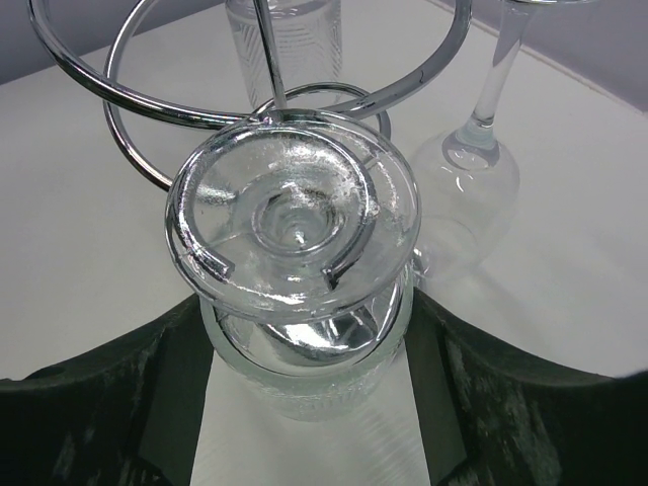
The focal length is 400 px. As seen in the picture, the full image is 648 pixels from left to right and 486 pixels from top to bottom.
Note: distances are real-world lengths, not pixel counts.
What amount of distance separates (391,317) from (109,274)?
33.3 cm

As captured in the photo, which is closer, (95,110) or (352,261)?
(352,261)

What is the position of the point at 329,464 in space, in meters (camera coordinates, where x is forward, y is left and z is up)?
(0.261, -0.002, -0.145)

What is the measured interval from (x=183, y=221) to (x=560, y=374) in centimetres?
8.1

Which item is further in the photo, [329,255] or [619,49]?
[619,49]

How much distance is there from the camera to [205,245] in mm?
88

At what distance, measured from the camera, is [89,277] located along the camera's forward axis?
1.189 ft

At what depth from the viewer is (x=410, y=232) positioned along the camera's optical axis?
9.1 centimetres

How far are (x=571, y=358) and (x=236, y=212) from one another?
0.292 metres

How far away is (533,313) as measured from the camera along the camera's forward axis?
30.8 centimetres

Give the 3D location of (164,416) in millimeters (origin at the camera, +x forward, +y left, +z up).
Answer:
(98, 40, -43)

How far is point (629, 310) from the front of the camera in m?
0.304

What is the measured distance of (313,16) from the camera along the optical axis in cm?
22.7

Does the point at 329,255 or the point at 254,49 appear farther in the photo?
the point at 254,49

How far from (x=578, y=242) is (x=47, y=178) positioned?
0.549 metres

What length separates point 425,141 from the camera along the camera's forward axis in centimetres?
42.7

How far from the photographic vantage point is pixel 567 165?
0.393 metres
